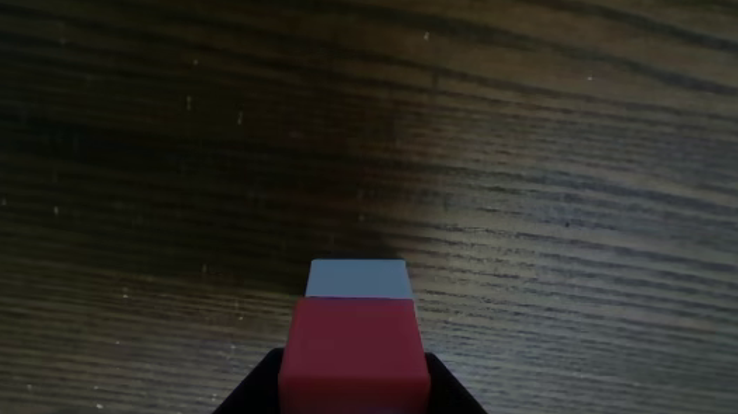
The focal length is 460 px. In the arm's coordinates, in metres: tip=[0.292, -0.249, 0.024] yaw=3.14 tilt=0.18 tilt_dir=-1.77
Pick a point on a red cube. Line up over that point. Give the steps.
Red cube: pixel (352, 348)
Going straight down, the gripper lands at: (348, 379)
Offset right in the image ≈ 0.000 m
Offset up in the image ≈ 0.012 m
Image right, in the arm's axes = (cos(yaw), sin(yaw)) = (cos(3.14), sin(3.14)) = (-1.000, 0.002)
Image up, in the arm's axes = (-sin(yaw), cos(yaw)) = (-0.002, -1.000)
Move = offset right · image right + offset up · image up = 0.000 · (-1.000, 0.002) + 0.012 · (-0.002, -1.000) = (0.000, -0.012) m
Target = tip + move = (0.292, -0.249) + (0.000, -0.012) = (0.292, -0.261) m
Distance to move = √(0.000² + (-0.012)²) = 0.012 m
Lined up before moving (within 0.02 m)? 0.012 < 0.02, so yes
